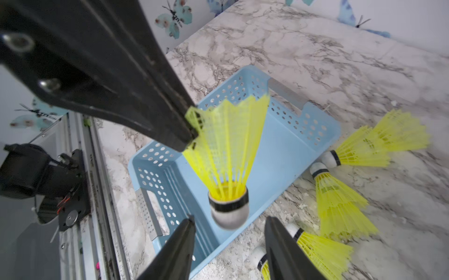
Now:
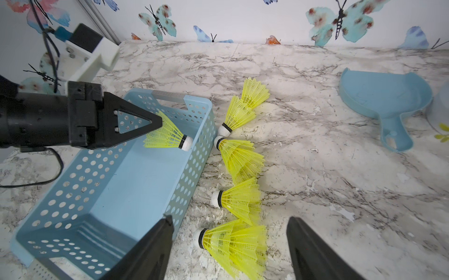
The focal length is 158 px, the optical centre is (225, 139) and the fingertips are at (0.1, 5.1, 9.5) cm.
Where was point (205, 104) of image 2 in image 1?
[331, 127]
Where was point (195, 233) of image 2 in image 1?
[257, 250]
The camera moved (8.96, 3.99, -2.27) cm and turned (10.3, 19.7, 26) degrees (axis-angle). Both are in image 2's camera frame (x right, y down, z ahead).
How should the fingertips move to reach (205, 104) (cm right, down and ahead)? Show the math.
In image 1: (331, 127)
Lens distortion: small
Without the rotation = (331, 127) rotated by (-10.3, -19.7, -26) degrees = (258, 127)
Disparity in x = 258 - 205 = 53 px
Pixels from centre = 258 - 225 = 33 px
Depth = (focal length × move right - pixels from centre × move ahead) / disparity = (158 × 8.96 - 33 × (-2.27)) / 53 = (1415.68 - (-74.91)) / 53 = 1490.59 / 53 = 28.1 cm
Right of the camera ≈ -3.6 cm
Down from the camera ≈ -5.8 cm
Offset = (right, down, depth) - fingertips = (-3.6, -5.8, 28.1) - (0.1, 5.1, 9.5) = (-3.7, -10.9, 18.6) cm
Is that point where the fingertips would close? no
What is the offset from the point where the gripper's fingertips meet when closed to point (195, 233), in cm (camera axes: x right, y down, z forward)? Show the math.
In image 1: (257, 250)
Lens distortion: small
Without the rotation = (257, 250) rotated by (-10.3, -19.7, -26) degrees = (260, 272)
Disparity in x = 260 - 195 = 65 px
Pixels from centre = 260 - 225 = 35 px
Depth = (focal length × move right - pixels from centre × move ahead) / disparity = (158 × 8.96 - 35 × (-2.27)) / 65 = (1415.68 - (-79.45)) / 65 = 1495.13 / 65 = 23.0 cm
Right of the camera ≈ -4.4 cm
Down from the camera ≈ 12.8 cm
Offset = (right, down, depth) - fingertips = (-4.4, 12.8, 23.0) - (0.1, 5.1, 9.5) = (-4.5, 7.7, 13.5) cm
Is that point where the fingertips would close? no
